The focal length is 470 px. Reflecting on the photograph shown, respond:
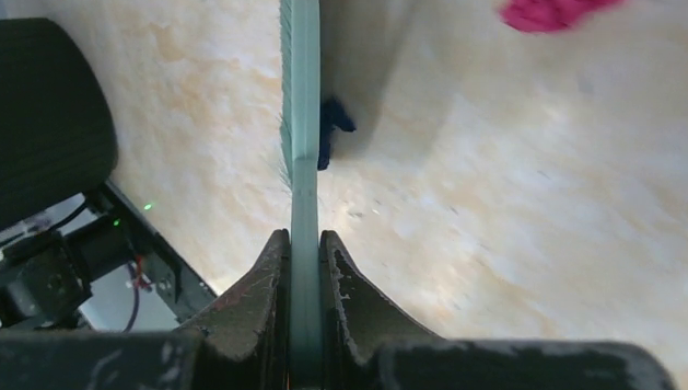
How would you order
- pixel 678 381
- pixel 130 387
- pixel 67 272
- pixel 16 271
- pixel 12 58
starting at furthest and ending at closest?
1. pixel 67 272
2. pixel 16 271
3. pixel 12 58
4. pixel 678 381
5. pixel 130 387

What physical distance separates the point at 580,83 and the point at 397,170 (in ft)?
0.319

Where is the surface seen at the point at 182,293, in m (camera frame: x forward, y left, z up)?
(0.529, 0.183, -0.110)

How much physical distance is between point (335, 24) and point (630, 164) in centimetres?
13.9

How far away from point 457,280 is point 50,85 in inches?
15.32

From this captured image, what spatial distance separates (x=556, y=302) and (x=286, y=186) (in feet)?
0.571

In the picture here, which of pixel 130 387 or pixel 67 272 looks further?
pixel 67 272

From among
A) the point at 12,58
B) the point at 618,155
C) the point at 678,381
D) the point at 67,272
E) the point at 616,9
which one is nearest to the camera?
the point at 616,9

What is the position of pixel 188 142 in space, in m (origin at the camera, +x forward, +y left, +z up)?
(0.377, 0.126, 0.042)

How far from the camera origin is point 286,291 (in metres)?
0.095

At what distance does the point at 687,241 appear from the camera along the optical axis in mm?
170

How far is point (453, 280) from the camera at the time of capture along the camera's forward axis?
0.832 ft

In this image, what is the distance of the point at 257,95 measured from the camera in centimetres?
29.1

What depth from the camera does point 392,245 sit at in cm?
27.2

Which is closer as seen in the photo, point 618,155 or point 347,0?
point 618,155

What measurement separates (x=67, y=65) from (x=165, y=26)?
0.167 meters

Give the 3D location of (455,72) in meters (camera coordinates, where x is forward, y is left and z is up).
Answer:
(0.197, -0.046, 0.051)

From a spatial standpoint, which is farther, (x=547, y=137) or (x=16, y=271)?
(x=16, y=271)

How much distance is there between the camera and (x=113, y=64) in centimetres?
40.1

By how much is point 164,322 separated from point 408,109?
52.1 cm

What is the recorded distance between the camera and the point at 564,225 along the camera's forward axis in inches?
7.76

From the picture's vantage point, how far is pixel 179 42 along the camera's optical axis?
31.8 centimetres

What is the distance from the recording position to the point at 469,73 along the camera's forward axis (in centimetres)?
19.3
